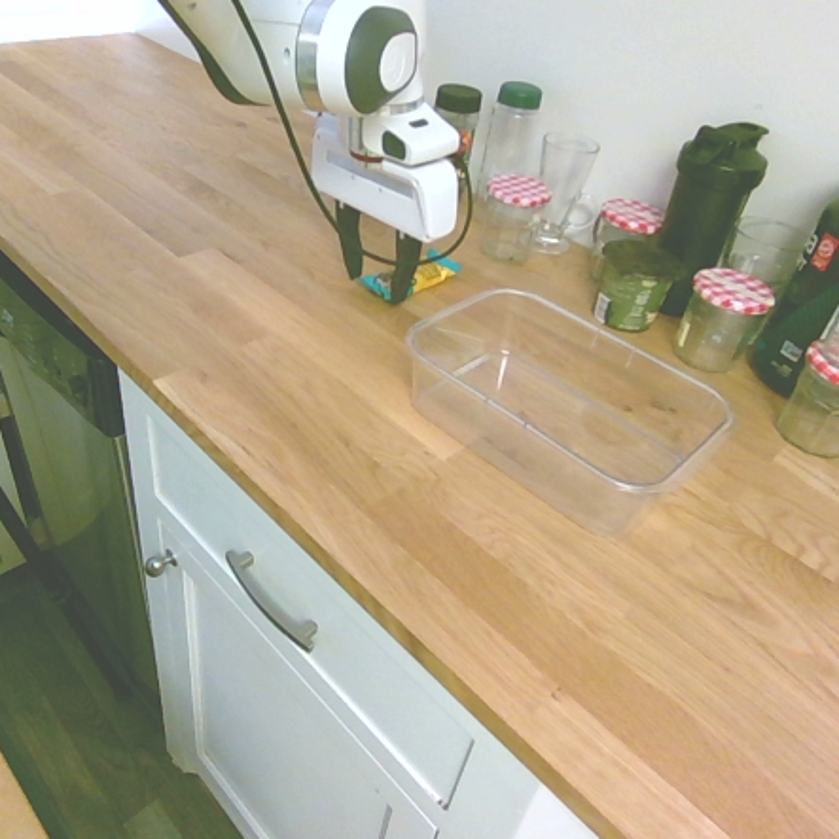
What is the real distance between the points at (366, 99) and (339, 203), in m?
0.226
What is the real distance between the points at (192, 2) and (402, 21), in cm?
17.1
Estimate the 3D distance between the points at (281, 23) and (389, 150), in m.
0.153
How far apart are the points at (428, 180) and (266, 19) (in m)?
0.200
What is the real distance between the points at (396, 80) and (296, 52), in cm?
8.8
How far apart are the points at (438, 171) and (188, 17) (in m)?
0.259
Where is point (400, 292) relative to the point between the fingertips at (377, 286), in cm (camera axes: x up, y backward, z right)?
-1.2, 4.7, 2.4
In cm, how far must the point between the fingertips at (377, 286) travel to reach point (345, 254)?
5.4
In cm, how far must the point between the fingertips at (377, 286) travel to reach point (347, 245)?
5.9
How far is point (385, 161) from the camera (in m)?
0.728
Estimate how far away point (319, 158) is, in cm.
82.9
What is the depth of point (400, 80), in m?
0.643
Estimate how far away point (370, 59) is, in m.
0.600
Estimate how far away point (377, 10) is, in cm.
60.1
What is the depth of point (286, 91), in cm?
63.7
